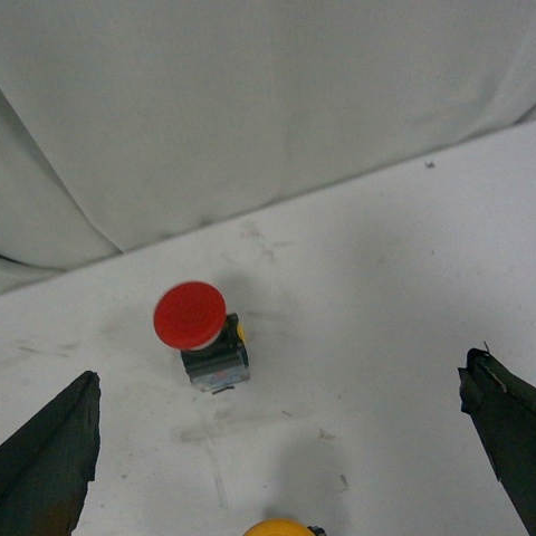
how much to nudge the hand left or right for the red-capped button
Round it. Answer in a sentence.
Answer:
To line the gripper up with the red-capped button, it needs to move 3 cm left.
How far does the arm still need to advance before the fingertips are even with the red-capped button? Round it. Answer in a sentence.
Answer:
In the gripper's forward direction, the gap from the tips to the red-capped button measures 11 cm.
